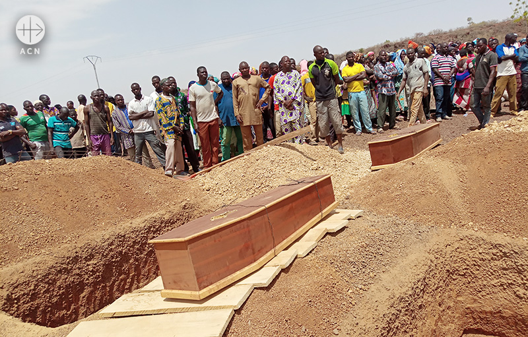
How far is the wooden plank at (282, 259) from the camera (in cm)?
335.5
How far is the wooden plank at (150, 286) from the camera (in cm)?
340.0
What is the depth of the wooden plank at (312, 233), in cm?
384.0
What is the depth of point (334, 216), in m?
4.400
